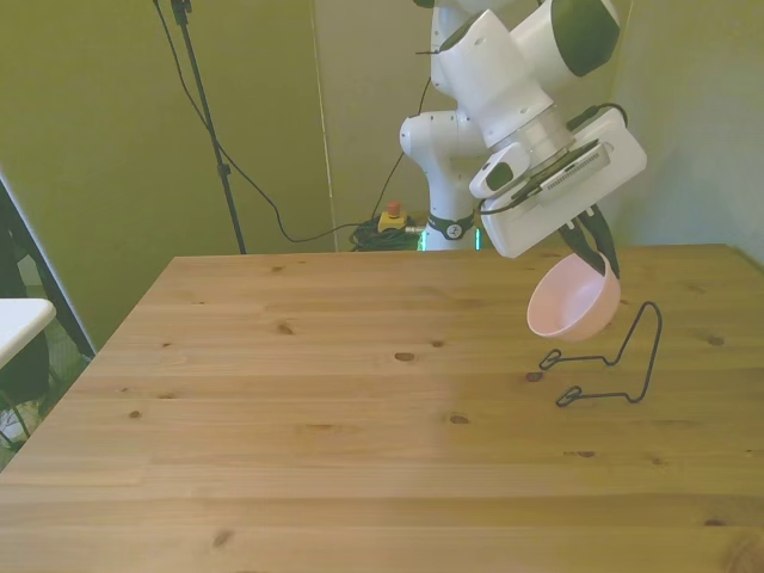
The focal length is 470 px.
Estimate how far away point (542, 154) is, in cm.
52.0
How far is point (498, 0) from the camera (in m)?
0.693
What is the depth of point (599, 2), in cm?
51.0
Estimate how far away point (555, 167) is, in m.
0.534
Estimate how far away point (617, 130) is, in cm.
53.8
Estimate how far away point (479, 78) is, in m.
0.509
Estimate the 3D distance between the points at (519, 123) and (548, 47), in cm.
10.5
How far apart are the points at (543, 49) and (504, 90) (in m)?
0.088
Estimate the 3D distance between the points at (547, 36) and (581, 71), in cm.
5.9
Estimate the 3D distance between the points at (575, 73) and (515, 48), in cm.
9.6
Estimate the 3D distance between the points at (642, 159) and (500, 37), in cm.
21.4
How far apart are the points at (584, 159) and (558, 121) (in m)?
0.059
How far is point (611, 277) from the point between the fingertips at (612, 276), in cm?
1.3
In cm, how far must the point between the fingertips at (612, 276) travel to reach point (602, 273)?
1.6
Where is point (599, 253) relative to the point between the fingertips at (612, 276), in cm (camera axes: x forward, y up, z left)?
-1.7, 2.7, 2.4
